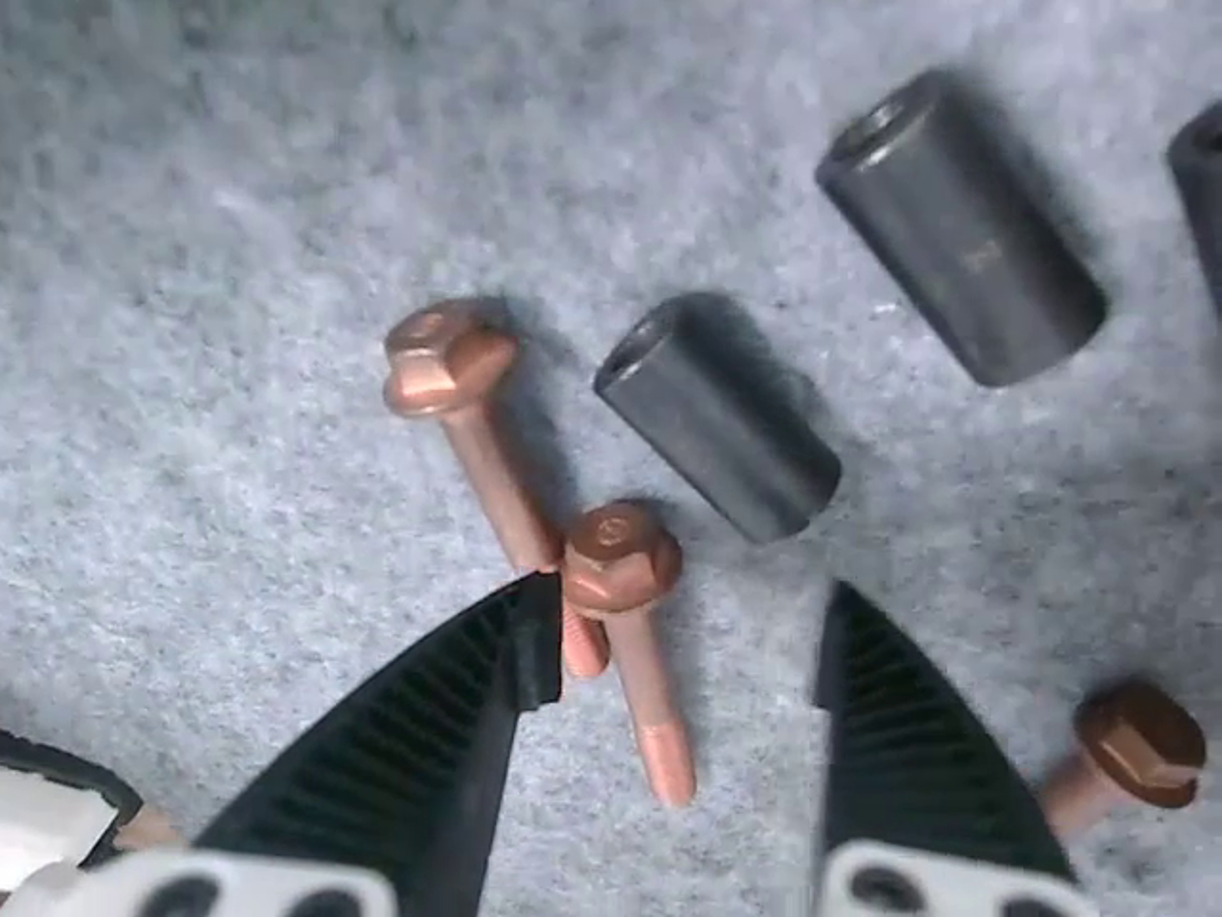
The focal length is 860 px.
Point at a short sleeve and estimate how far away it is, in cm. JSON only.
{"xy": [716, 446], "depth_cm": 11.6}
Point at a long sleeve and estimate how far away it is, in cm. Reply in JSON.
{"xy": [965, 230], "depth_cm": 9.5}
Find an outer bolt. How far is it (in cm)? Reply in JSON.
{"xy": [1127, 751], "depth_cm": 13.9}
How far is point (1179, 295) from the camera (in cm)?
11.1
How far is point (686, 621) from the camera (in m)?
0.16
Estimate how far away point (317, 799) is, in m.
0.09
